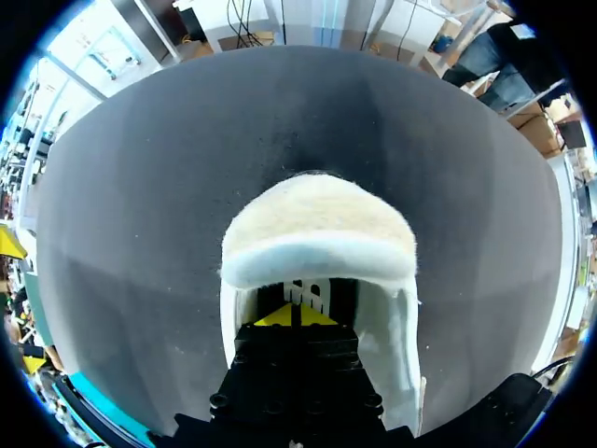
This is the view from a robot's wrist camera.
* **the point at x=423, y=158 distance to camera:** 155 mm
* **camera range to the point at x=229, y=223:** 155 mm
* **the point at x=155, y=205 camera distance:** 158 mm
* **the point at x=433, y=167 camera depth:** 155 mm
